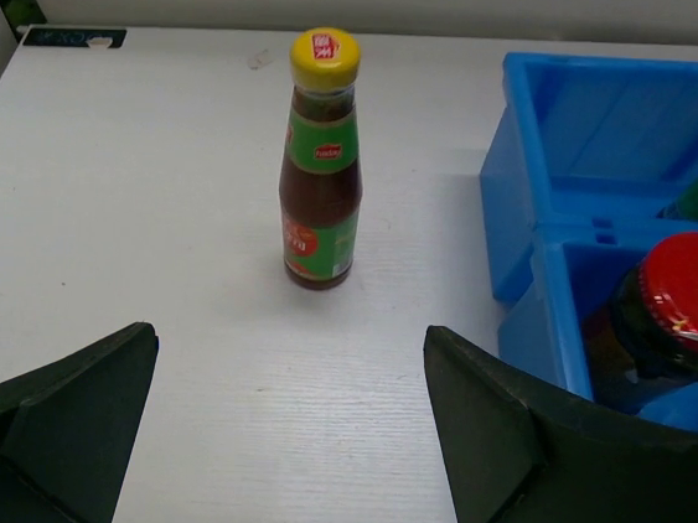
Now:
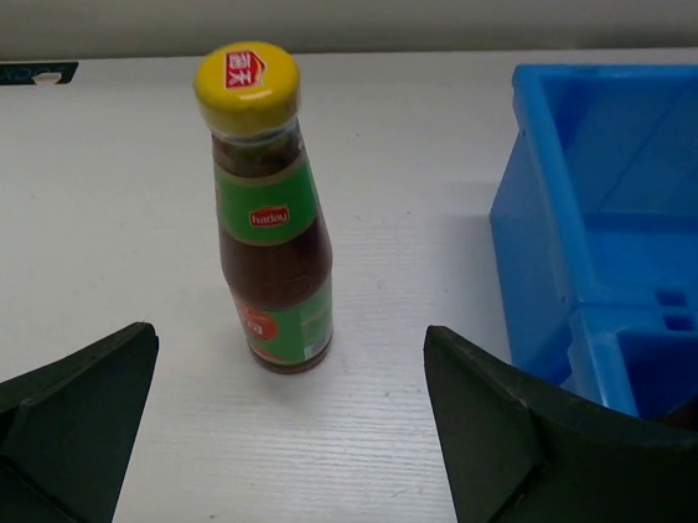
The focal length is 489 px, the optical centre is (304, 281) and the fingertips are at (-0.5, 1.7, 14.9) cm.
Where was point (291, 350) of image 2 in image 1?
[324, 266]
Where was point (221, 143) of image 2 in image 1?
[300, 96]
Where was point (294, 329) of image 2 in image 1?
[330, 246]
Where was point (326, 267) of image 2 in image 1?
[358, 198]
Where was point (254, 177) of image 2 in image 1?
[321, 122]
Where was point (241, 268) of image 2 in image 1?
[298, 192]
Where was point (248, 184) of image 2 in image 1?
[317, 126]
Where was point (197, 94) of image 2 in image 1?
[292, 61]
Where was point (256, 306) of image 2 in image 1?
[304, 224]
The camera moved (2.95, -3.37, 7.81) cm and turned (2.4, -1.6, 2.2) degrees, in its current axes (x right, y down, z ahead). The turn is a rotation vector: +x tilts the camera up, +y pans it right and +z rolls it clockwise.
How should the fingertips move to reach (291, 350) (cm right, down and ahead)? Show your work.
Same point in image 1: (324, 266)
Lens distortion: small
Without the rotation = (324, 266) rotated by (-2.4, 1.6, -2.2) degrees = (337, 285)
Shift in y = 285 - 350 = -65 px
Pixels from centre = 285 - 281 = 4 px
Depth = (focal length * move down - pixels from centre * move ahead) / shift = (489 * (-3.37) - 4 * 7.81) / (-65) = (-1647.93 - 31.24) / (-65) = -1679.17 / (-65) = 25.8 cm
Right of the camera = (x - centre x) * depth / focal length = (291 - 304) * 25.8 / 489 = -0.7 cm
Down from the camera = (y - centre y) * depth / focal length = (350 - 281) * 25.8 / 489 = 3.6 cm
From the fingertips = (right, down, depth) - fingertips = (-0.7, 3.6, 25.8) - (-0.5, 1.7, 14.9) = (-0.2, 1.9, 10.9) cm
If I closed now, would that point be between the fingertips? no
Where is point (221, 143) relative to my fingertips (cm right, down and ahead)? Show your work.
Same point in image 1: (300, 96)
Lens distortion: small
Without the rotation = (300, 96) rotated by (-2.4, 1.6, -2.2) degrees = (307, 119)
Shift in x = 307 - 221 = 86 px
Pixels from centre = 307 - 304 = 3 px
Depth = (focal length * move right - pixels from centre * move ahead) / shift = (489 * 2.95 - 3 * 7.81) / 86 = (1442.55 - 23.43) / 86 = 1419.12 / 86 = 16.5 cm
Right of the camera = (x - centre x) * depth / focal length = (221 - 304) * 16.5 / 489 = -2.8 cm
Down from the camera = (y - centre y) * depth / focal length = (143 - 281) * 16.5 / 489 = -4.7 cm
From the fingertips = (right, down, depth) - fingertips = (-2.8, -4.7, 16.5) - (-0.5, 1.7, 14.9) = (-2.3, -6.4, 1.6) cm
If I closed now, would that point be between the fingertips? no
